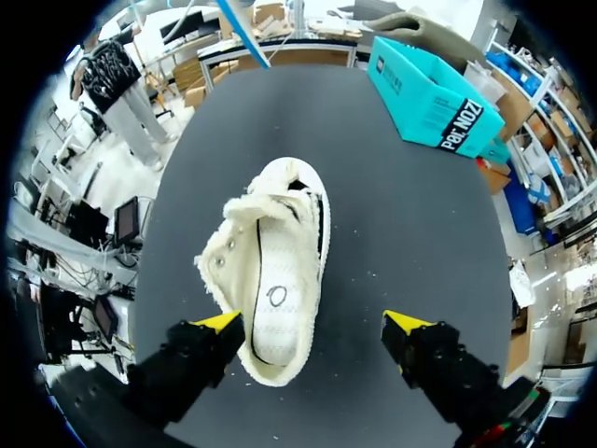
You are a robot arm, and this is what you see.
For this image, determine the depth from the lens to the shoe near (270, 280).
218 millimetres
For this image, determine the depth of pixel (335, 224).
258 millimetres
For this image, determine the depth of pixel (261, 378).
153 millimetres
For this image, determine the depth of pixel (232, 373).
191 millimetres
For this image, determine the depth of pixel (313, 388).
190 millimetres
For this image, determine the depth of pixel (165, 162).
1287 millimetres
